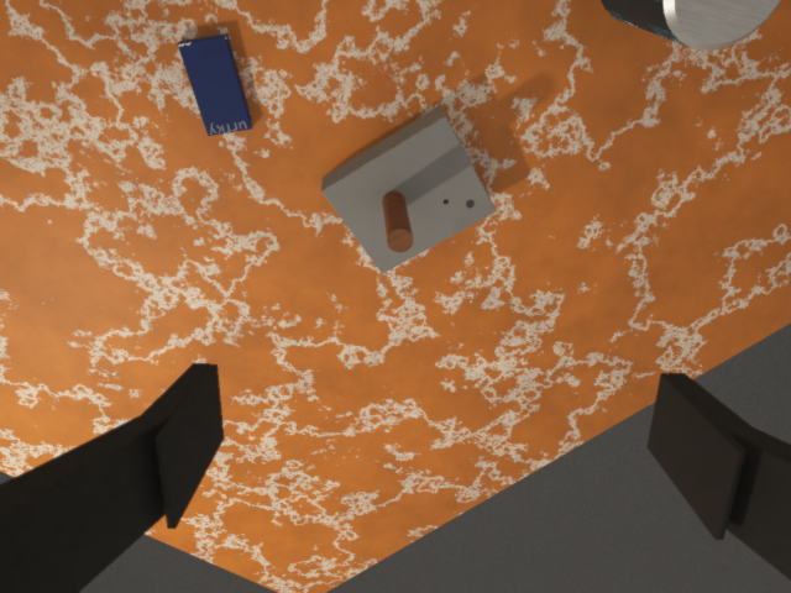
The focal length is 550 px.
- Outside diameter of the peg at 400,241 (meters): 0.019
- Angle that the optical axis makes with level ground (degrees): 55
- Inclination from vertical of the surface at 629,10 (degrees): 0
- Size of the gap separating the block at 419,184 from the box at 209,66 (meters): 0.068
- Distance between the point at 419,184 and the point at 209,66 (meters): 0.180
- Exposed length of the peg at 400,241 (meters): 0.068
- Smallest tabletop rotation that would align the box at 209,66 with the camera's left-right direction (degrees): 82
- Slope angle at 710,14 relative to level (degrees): 0
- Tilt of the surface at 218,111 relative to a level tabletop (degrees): 0
